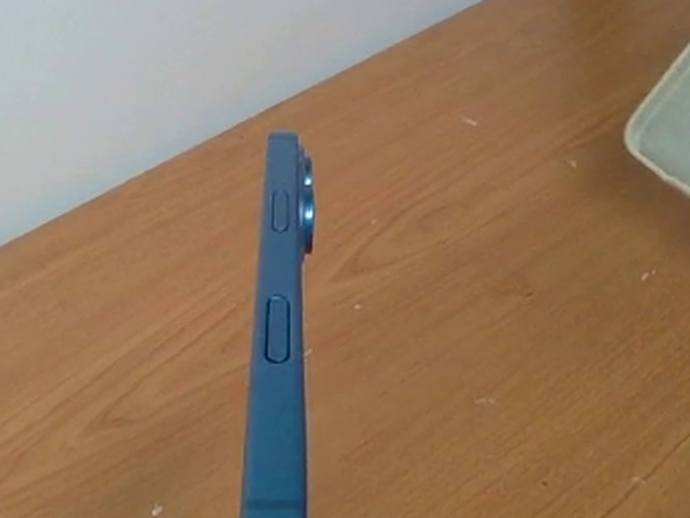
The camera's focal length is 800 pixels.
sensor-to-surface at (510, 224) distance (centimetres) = 42
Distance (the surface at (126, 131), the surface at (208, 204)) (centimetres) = 8
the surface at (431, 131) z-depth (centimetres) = 51
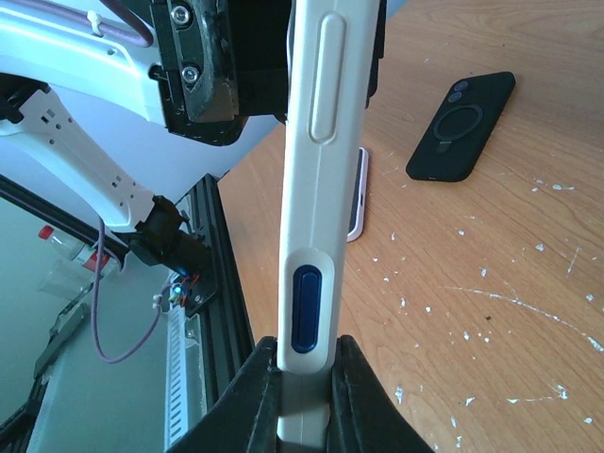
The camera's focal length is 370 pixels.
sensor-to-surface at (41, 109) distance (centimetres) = 38
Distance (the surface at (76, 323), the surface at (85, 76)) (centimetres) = 73
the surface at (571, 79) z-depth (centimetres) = 36
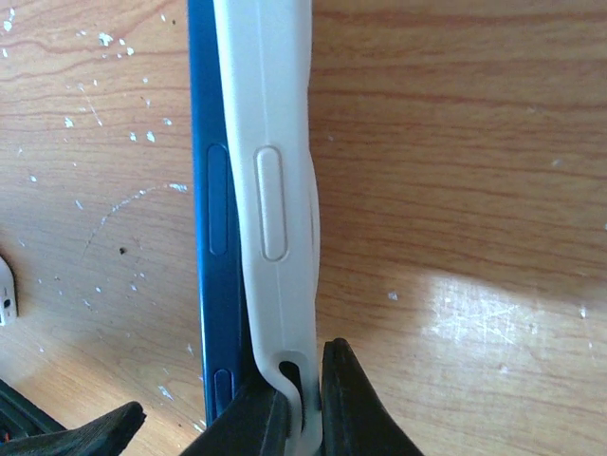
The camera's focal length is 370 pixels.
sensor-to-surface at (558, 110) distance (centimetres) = 8
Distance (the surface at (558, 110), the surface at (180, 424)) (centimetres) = 25
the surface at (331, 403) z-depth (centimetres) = 7
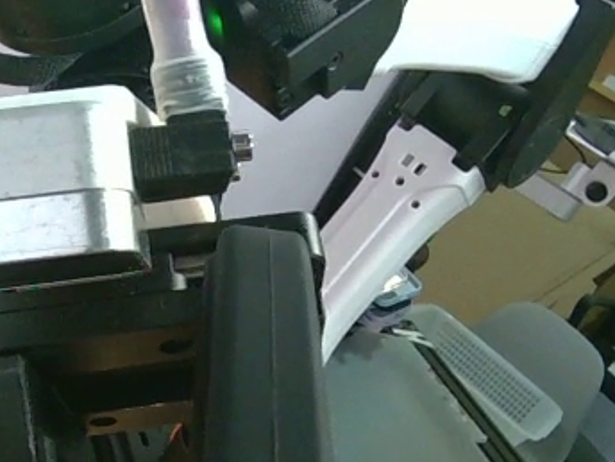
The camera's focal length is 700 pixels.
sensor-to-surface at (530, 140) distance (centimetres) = 43
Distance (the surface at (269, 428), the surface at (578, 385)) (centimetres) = 118
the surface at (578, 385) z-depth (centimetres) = 115
